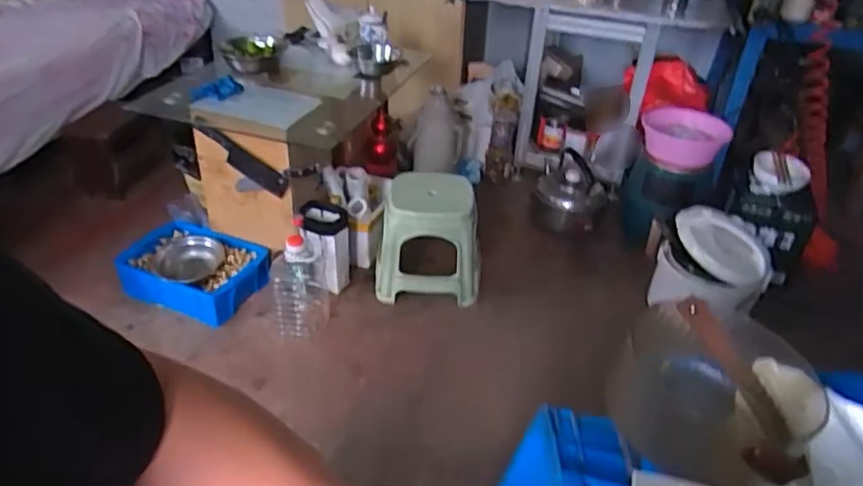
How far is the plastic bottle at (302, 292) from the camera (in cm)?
167.2
